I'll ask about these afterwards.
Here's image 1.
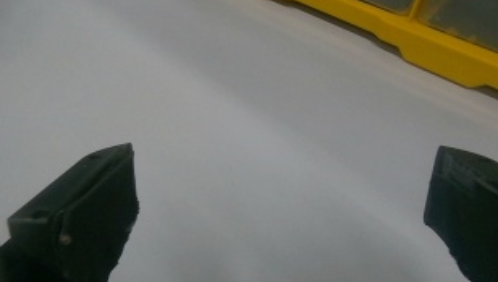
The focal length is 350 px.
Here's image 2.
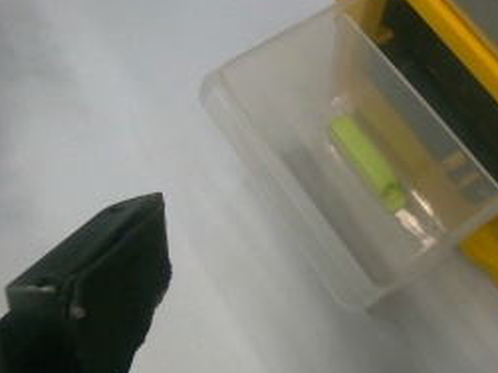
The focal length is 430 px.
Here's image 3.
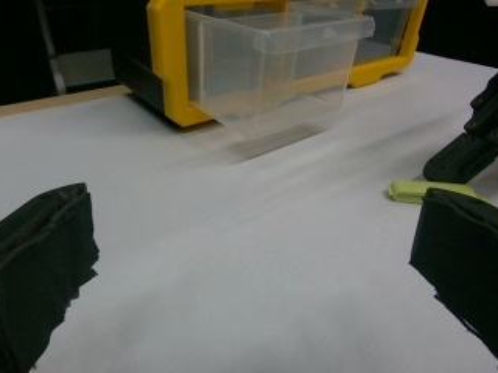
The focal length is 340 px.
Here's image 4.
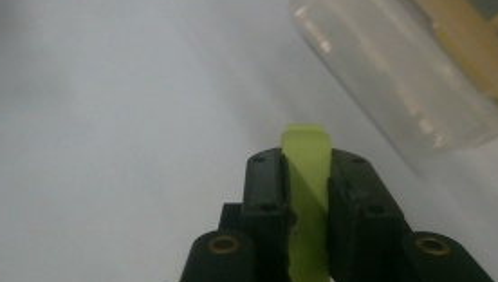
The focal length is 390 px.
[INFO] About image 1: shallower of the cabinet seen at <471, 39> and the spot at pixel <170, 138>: The spot at pixel <170, 138>.
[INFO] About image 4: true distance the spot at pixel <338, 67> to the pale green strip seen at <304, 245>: 17.6 centimeters.
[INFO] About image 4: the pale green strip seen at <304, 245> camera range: 8.4 centimeters.
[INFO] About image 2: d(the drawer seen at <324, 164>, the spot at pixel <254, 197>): 5.1 centimeters.
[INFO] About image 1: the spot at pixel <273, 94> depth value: 23.9 centimeters.
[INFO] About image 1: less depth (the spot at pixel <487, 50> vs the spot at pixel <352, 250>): The spot at pixel <352, 250>.
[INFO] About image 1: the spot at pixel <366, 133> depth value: 21.7 centimeters.
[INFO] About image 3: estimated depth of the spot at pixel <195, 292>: 17.0 centimeters.
